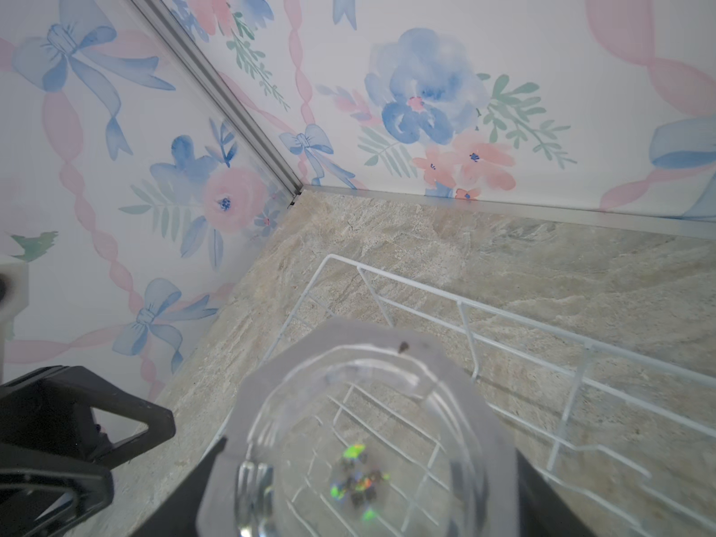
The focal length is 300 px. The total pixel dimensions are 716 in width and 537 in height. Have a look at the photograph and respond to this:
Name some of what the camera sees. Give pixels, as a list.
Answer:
- clear tumbler [362,441]

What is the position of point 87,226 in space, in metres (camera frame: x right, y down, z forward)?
(-0.429, -0.063, 0.481)

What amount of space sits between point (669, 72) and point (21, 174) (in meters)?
0.732

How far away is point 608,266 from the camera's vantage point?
305mm

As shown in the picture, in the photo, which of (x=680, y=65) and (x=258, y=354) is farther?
(x=258, y=354)

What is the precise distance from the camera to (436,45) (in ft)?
1.020

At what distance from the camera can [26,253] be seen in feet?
1.429

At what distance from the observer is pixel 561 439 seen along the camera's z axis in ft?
0.768

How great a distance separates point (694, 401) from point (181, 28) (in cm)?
77.3

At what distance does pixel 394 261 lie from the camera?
1.458 ft

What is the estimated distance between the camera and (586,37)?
0.244 meters

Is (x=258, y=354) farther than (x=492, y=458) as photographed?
Yes

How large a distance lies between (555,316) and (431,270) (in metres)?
0.150

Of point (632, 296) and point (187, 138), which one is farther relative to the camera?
point (187, 138)

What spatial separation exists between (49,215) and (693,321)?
773 mm

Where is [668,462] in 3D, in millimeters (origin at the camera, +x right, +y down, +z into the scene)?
(229, 133, 219)

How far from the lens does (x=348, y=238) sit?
20.43 inches

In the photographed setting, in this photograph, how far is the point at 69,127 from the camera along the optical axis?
17.49 inches
